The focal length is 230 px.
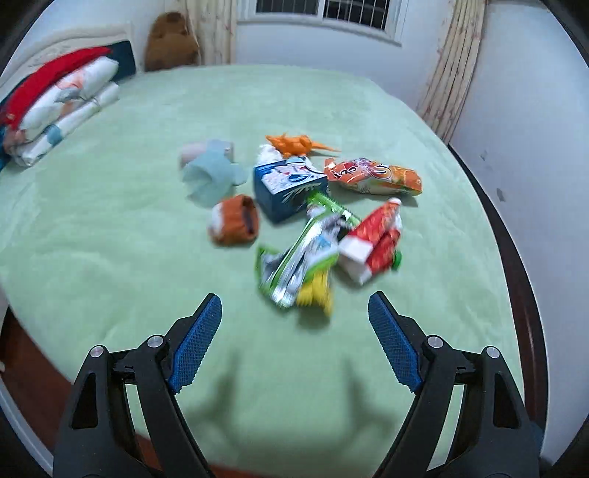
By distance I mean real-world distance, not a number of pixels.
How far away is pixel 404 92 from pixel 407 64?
30.8cm

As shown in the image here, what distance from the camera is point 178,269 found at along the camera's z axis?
20.0cm

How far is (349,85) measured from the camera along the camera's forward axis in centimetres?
87.6

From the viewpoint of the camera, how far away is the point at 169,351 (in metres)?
0.067

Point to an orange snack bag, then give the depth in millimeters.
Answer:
[374,177], 274 millimeters

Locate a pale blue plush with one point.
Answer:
(212, 177)

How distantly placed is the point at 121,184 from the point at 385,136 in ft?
1.824

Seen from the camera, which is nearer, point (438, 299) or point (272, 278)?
point (272, 278)

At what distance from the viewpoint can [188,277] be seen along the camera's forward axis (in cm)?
19.6

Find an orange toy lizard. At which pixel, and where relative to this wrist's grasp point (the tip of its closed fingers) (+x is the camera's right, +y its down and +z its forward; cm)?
(298, 144), offset (0.5, -19.2, 22.2)

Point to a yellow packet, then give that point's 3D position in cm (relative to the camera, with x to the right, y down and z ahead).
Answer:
(315, 292), at (1.3, 3.6, 15.1)

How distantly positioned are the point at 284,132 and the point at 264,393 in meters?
0.438

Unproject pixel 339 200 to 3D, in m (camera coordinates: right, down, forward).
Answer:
(0.056, -0.051, 0.289)

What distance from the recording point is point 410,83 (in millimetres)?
1585

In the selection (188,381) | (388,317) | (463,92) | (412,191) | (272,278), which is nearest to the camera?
(188,381)

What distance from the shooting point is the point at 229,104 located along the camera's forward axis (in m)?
0.543

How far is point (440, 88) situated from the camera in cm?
142.8

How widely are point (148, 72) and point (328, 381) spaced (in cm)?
241.4

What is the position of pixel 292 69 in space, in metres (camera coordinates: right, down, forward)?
(-0.024, -1.026, 1.083)

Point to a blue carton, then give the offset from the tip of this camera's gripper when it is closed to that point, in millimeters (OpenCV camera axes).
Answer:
[289,188], offset (-6, -87, 96)

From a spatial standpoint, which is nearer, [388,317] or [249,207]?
[388,317]

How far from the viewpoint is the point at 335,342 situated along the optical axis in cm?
17.0
